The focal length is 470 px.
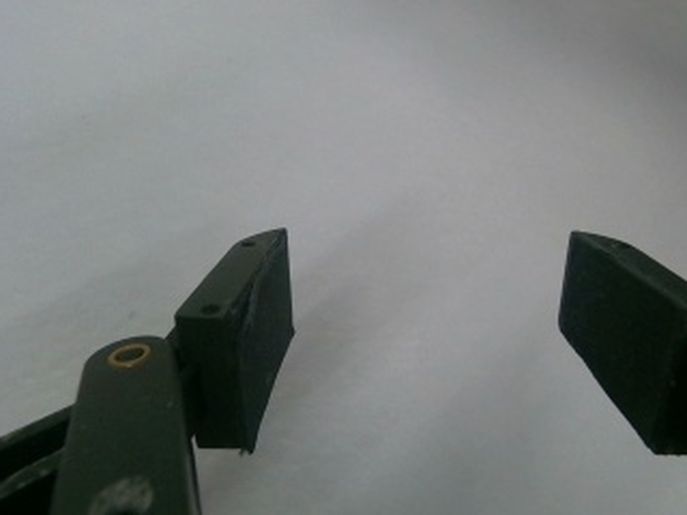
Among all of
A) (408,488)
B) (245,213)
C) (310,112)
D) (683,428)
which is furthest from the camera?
(310,112)

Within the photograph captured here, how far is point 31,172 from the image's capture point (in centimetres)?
14.0

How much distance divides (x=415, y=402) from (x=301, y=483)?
1.55 inches

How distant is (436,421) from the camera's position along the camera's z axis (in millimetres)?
138

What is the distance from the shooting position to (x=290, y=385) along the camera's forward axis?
0.133 metres

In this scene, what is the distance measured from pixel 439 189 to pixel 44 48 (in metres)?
0.139

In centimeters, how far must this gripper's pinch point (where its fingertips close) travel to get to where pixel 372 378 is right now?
4.5

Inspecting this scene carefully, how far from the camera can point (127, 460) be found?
1.98 inches

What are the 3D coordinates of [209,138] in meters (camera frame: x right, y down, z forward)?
(-0.044, -0.039, 0.158)

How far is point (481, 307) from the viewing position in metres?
0.156

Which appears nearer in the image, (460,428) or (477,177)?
(460,428)

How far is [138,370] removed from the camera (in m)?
0.066

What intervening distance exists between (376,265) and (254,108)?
7.0cm

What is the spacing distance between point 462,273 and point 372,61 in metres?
0.094

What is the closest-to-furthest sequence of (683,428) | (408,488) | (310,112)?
(683,428)
(408,488)
(310,112)

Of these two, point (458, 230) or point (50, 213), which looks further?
point (458, 230)

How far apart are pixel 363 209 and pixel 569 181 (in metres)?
0.093

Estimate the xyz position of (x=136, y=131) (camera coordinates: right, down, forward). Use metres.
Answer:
(-0.065, -0.040, 0.153)

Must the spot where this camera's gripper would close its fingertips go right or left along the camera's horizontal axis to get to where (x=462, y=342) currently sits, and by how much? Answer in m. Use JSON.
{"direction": "right", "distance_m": 0.020}

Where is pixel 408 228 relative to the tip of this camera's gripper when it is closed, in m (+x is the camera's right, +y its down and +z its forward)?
(0.004, -0.012, 0.051)

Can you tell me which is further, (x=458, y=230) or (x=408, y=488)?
(x=458, y=230)

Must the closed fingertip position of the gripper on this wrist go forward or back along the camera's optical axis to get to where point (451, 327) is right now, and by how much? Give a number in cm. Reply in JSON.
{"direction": "forward", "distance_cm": 4.0}

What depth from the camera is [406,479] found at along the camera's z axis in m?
0.130

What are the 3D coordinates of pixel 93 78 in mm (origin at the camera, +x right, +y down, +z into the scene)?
(-80, -58, 157)

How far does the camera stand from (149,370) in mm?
66

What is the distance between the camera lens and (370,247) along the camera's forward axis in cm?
15.5

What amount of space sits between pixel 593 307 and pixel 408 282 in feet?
0.228
